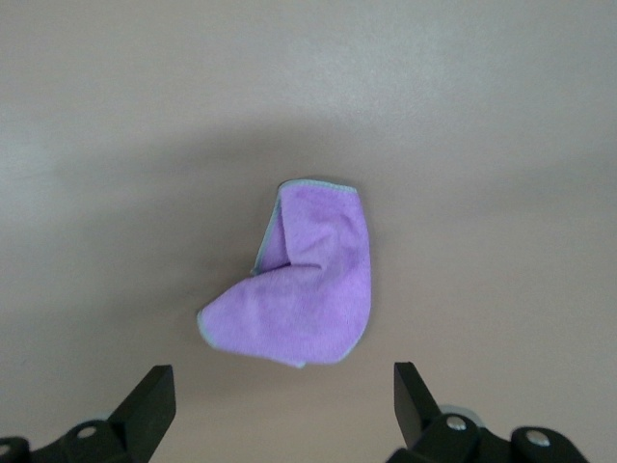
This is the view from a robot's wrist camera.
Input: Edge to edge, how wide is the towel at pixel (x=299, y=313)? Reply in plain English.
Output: The towel at pixel (x=299, y=313) has a width of 0.124 metres.
